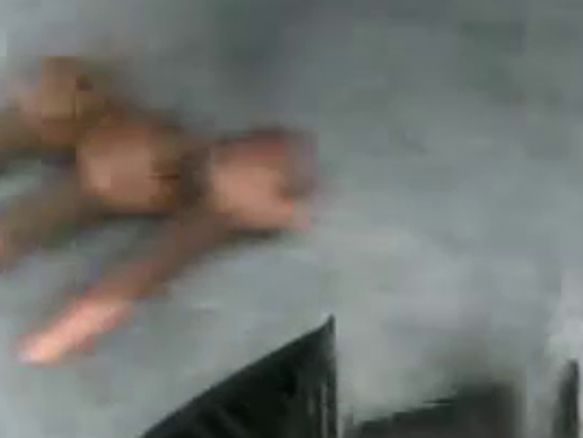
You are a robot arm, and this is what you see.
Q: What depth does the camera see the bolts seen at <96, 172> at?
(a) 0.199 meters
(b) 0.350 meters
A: a
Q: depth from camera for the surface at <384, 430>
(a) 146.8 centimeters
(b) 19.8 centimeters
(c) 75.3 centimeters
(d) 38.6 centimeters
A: b
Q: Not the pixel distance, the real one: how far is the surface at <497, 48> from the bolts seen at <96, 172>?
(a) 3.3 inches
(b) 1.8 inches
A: a
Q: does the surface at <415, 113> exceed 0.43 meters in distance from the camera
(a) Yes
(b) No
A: b
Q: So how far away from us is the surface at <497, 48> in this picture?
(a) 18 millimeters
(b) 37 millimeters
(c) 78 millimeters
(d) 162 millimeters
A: d
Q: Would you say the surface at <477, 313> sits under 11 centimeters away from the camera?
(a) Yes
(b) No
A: b
